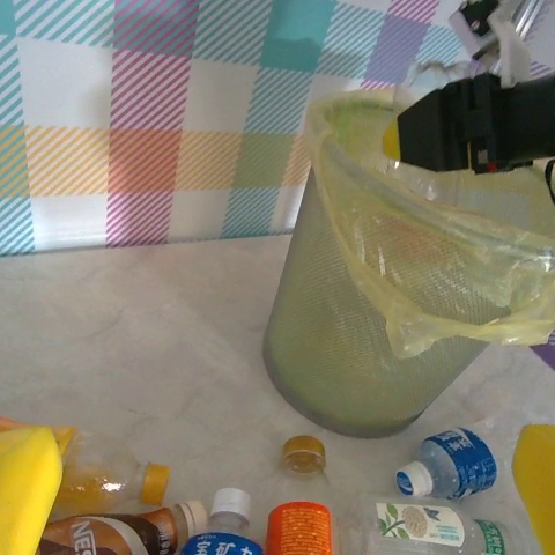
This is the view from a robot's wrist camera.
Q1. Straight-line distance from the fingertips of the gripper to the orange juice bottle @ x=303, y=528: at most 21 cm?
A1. No.

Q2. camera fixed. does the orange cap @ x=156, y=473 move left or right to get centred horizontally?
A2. Right.

